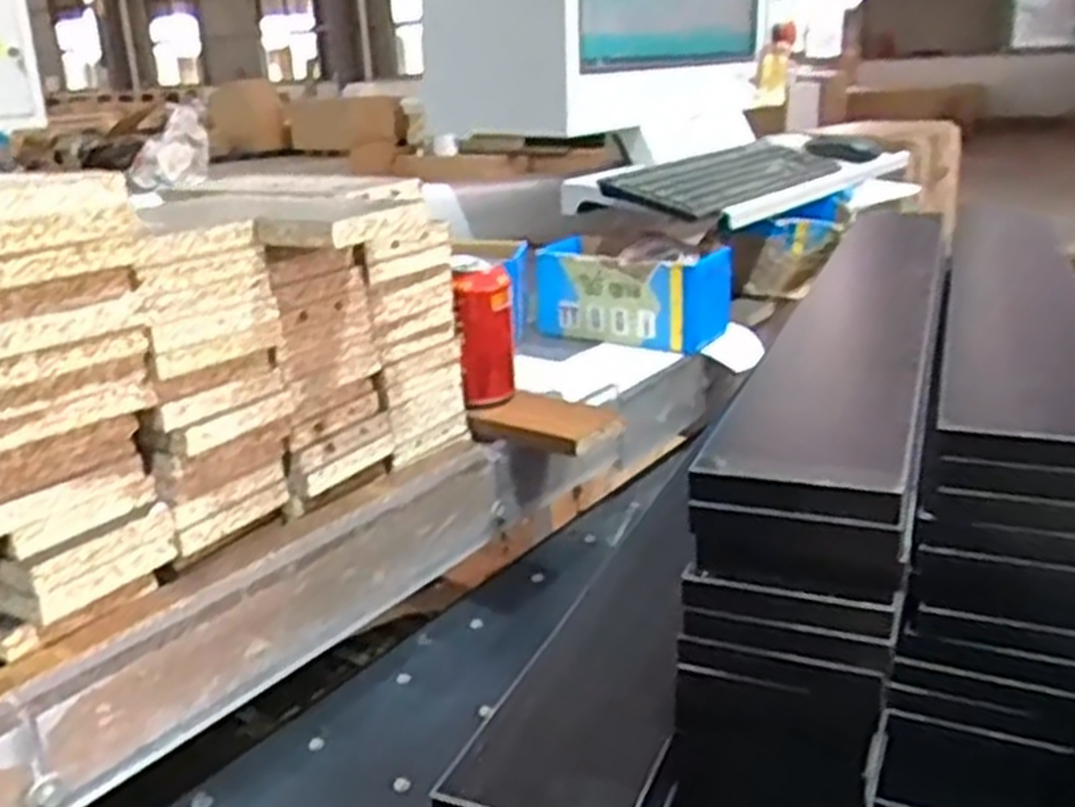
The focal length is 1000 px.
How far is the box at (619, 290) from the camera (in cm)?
111.1
